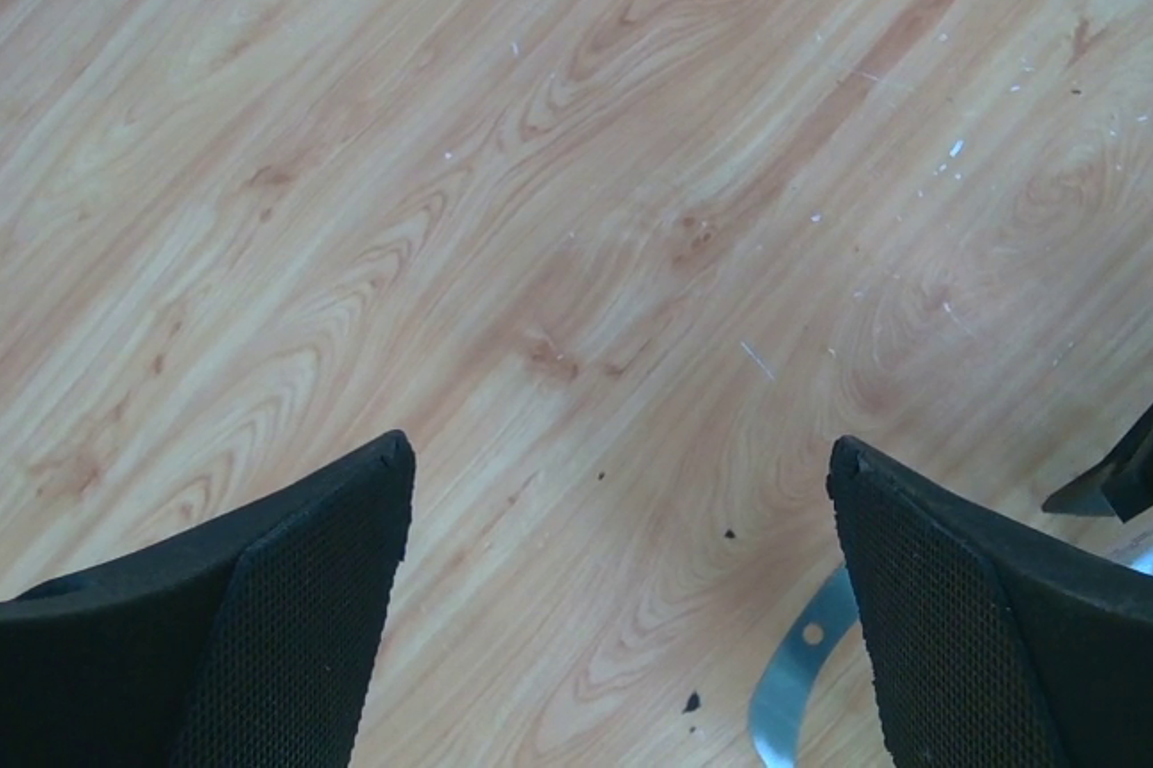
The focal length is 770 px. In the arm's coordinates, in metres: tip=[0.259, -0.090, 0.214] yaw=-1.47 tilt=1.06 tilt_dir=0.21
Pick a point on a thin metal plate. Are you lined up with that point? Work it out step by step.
Thin metal plate: at (776, 713)
Spot straight below the gripper: (705, 469)
Offset right in the picture ~ 0.030 m
Offset up in the picture ~ -0.103 m
Picture right, in the arm's axes = (cos(yaw), sin(yaw)) = (cos(-1.47), sin(-1.47)) = (0.101, -0.995)
Picture up, in the arm's axes = (-sin(yaw), cos(yaw)) = (0.995, 0.101)
Move = offset right * picture right + offset up * picture up = 0.030 * (0.101, -0.995) + (-0.103) * (0.995, 0.101) = (-0.099, -0.040) m
Target = tip + move = (0.259, -0.090) + (-0.099, -0.040) = (0.160, -0.130) m
Distance to move = sqrt((-0.099)**2 + (-0.040)**2) = 0.107 m
Lined up (within 0.02 m)? 0.107 >= 0.02, so no
